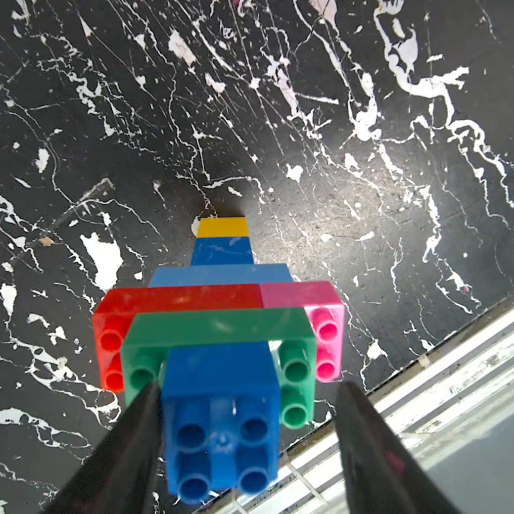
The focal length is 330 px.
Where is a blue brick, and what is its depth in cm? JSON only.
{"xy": [220, 443], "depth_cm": 8.6}
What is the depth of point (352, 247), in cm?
24.6
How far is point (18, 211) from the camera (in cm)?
22.2
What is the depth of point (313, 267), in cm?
24.8
